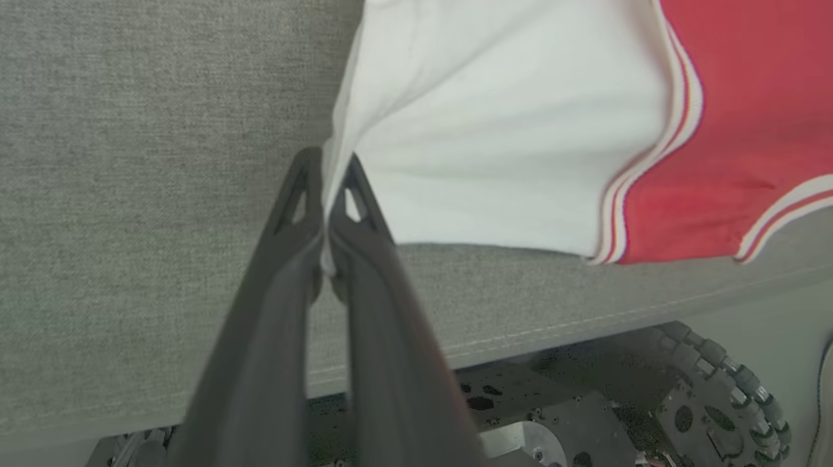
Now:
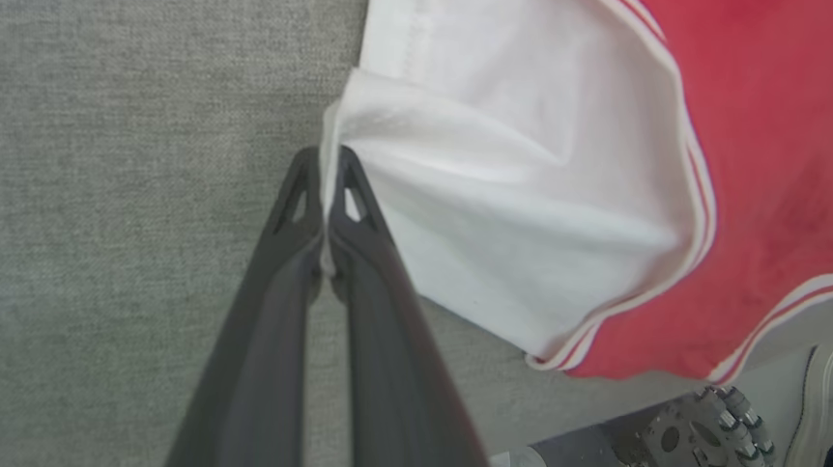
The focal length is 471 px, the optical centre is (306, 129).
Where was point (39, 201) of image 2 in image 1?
[128, 43]
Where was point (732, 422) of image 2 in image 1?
[744, 398]
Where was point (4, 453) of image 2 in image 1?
[83, 266]
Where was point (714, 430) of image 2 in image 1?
[727, 411]
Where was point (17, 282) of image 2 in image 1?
[107, 109]
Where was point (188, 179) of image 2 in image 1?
[245, 36]
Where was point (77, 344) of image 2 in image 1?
[151, 169]
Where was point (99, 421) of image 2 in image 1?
[164, 243]
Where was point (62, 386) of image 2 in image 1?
[136, 206]
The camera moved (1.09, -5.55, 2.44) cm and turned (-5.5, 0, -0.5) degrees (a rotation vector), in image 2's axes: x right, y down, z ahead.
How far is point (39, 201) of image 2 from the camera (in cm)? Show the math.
Same point in image 1: (128, 43)
Lens distortion: small
Without the rotation = (128, 43) rotated by (5.5, 0, 0.5) degrees = (125, -6)
Disparity in y = -6 − 201 = -207 px
Pixels from centre = -6 − 129 = -135 px
Depth = (focal length × move down − pixels from centre × move ahead) / disparity = (471 × (-5.55) − (-135) × 2.44) / (-207) = (-2614.05 − (-329.4)) / (-207) = -2284.65 / (-207) = 11.0 cm
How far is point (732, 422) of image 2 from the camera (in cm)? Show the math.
Same point in image 1: (744, 398)
Lens distortion: too large to triangulate
Depth by eye ≈ 40.0 cm
